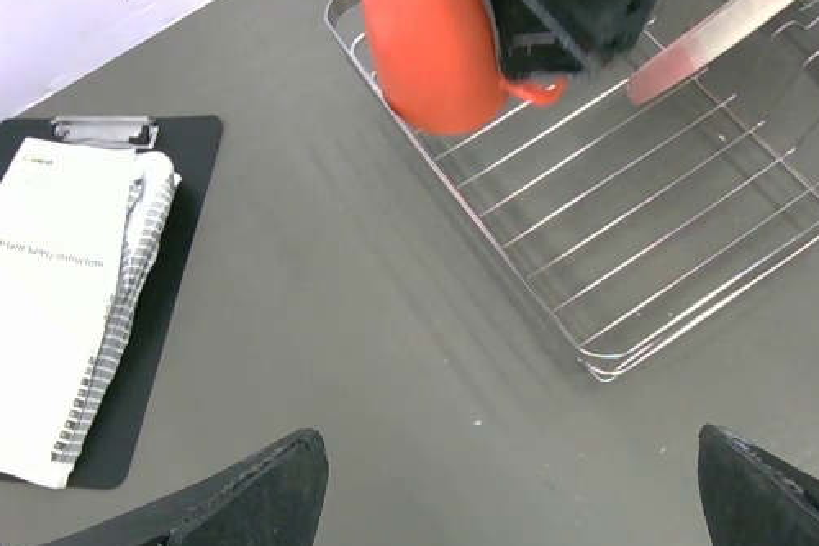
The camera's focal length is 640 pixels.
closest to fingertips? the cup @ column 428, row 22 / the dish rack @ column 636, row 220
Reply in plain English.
The cup is the closer one.

